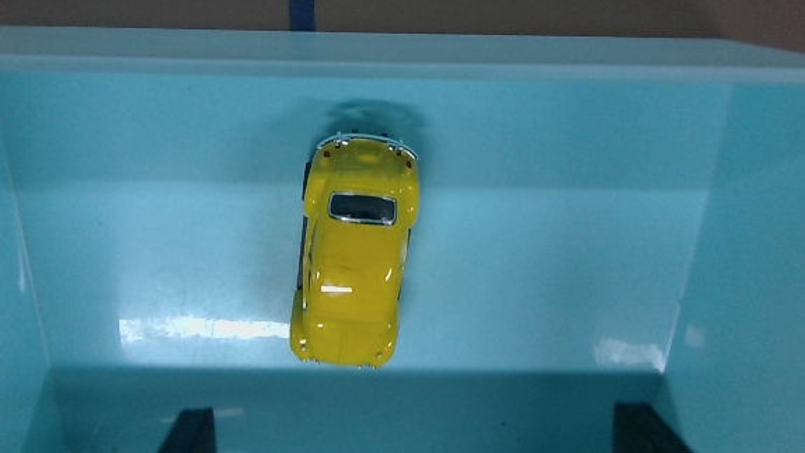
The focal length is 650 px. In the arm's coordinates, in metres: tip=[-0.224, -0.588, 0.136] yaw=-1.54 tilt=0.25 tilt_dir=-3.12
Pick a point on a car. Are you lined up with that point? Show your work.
Car: at (361, 178)
Going straight down, the gripper lands at: (393, 249)
Error right in the picture ≈ -0.011 m
Error up in the picture ≈ 0.026 m
Picture right, in the arm's axes = (cos(yaw), sin(yaw)) = (cos(-1.54), sin(-1.54)) = (0.031, -1.000)
Picture up, in the arm's axes = (-sin(yaw), cos(yaw)) = (1.000, 0.031)
Move = error right × picture right + error up × picture up = -0.011 × (0.031, -1.000) + 0.026 × (1.000, 0.031) = (0.026, 0.012) m
New position = tip + move = (-0.224, -0.588) + (0.026, 0.012) = (-0.198, -0.576) m
Length of the move = √(0.026² + 0.012²) = 0.029 m
Lined up (within 0.02 m)? 0.029 ≥ 0.02, so no
